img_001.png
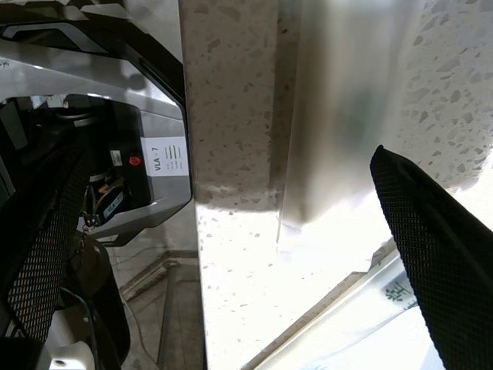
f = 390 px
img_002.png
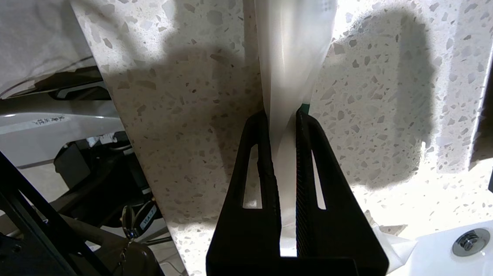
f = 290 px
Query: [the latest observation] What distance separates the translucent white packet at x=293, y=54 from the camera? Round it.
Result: Somewhere near 4 inches.
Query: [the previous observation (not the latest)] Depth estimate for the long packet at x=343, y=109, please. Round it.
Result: Close to 6 inches.
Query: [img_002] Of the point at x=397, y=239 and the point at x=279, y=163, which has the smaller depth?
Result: The point at x=279, y=163, by the look of it.
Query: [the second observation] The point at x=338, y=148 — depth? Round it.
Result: About 5 inches.
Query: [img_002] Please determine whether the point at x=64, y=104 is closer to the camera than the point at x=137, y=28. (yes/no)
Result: No.
